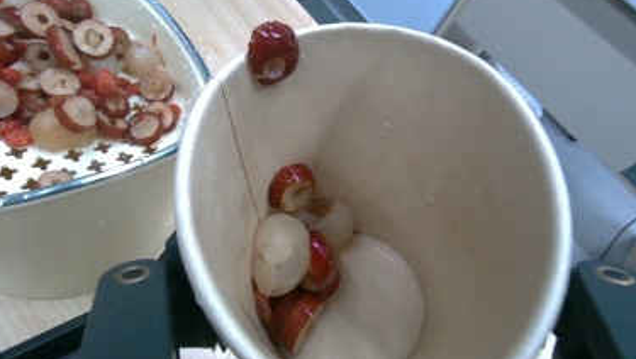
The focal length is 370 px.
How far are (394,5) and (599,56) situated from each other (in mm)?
763

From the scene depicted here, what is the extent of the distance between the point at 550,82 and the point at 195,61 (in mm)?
1348

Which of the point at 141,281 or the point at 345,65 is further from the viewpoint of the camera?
the point at 345,65

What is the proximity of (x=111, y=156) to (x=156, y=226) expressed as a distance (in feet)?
0.18

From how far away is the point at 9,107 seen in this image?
6.13 inches

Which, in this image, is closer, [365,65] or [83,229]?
[365,65]

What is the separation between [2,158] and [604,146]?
1.46m

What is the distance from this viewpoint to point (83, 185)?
135 mm

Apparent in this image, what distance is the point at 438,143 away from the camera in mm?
112

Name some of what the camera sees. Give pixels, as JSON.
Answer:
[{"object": "paper cup", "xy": [375, 205]}]

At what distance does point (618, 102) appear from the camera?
1.10m

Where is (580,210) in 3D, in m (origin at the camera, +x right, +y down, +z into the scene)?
(1.127, 0.134, 1.566)

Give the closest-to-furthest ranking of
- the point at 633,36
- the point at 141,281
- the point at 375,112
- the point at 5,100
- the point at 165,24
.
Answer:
1. the point at 141,281
2. the point at 375,112
3. the point at 5,100
4. the point at 165,24
5. the point at 633,36

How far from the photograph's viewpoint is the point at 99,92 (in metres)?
0.18

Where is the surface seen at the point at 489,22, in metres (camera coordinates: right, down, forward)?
(0.605, -0.554, 1.292)

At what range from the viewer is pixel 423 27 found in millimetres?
1468

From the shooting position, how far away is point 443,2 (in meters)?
1.37

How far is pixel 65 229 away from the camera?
155 millimetres
